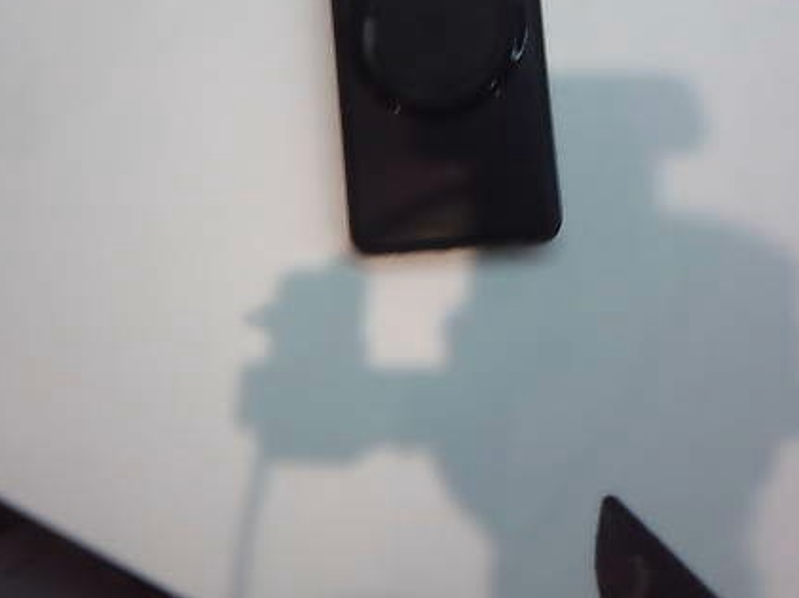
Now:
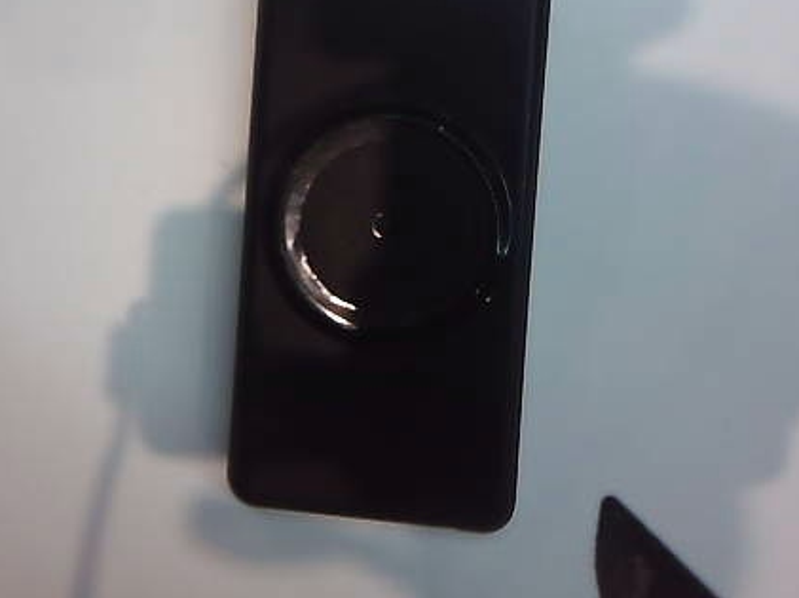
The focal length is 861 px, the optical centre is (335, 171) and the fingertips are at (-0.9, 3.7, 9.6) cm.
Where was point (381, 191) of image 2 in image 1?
[427, 6]
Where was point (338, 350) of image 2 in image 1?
[415, 125]
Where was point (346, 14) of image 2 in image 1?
out of view
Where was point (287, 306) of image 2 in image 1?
[374, 101]
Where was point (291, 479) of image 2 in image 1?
[393, 224]
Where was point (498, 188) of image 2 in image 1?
out of view
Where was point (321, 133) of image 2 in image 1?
out of view
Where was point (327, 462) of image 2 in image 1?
[417, 206]
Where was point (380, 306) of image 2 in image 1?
[438, 85]
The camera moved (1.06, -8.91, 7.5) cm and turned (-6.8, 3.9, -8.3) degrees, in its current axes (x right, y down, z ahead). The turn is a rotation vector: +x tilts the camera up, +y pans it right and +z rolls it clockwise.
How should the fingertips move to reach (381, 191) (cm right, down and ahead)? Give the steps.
Match in image 1: (427, 6)
Lens distortion: small
Without the rotation = (427, 6) rotated by (6.8, -3.9, 8.3) degrees = (401, -90)
Shift in y = -90 - 191 = -281 px
Pixels from centre = -90 - 171 = -261 px
Depth = (focal length · move down - pixels from centre · move ahead) / shift = (861 · (-8.91) - (-261) · 7.5) / (-281) = (-7671.51 - (-1957.5)) / (-281) = -5714.01 / (-281) = 20.3 cm
Right of the camera = (x - centre x) · depth / focal length = (381 - 335) · 20.3 / 861 = 1.1 cm
Down from the camera = (y - centre y) · depth / focal length = (191 - 171) · 20.3 / 861 = 0.5 cm
From the fingertips = (right, down, depth) - fingertips = (1.1, 0.5, 20.3) - (-0.9, 3.7, 9.6) = (2.0, -3.2, 10.7) cm
If I closed now, would that point be between the fingertips? no
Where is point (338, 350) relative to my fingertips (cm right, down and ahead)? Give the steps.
Match in image 1: (415, 125)
Lens distortion: small
Without the rotation = (415, 125) rotated by (6.8, -3.9, 8.3) degrees = (370, 30)
Shift in y = 30 - 350 = -320 px
Pixels from centre = 30 - 171 = -141 px
Depth = (focal length · move down - pixels from centre · move ahead) / shift = (861 · (-8.91) - (-141) · 7.5) / (-320) = (-7671.51 - (-1057.5)) / (-320) = -6614.01 / (-320) = 20.7 cm
Right of the camera = (x - centre x) · depth / focal length = (338 - 335) · 20.7 / 861 = 0.1 cm
Down from the camera = (y - centre y) · depth / focal length = (350 - 171) · 20.7 / 861 = 4.3 cm
From the fingertips = (right, down, depth) - fingertips = (0.1, 4.3, 20.7) - (-0.9, 3.7, 9.6) = (1.0, 0.6, 11.1) cm
If I closed now, would that point be between the fingertips? no
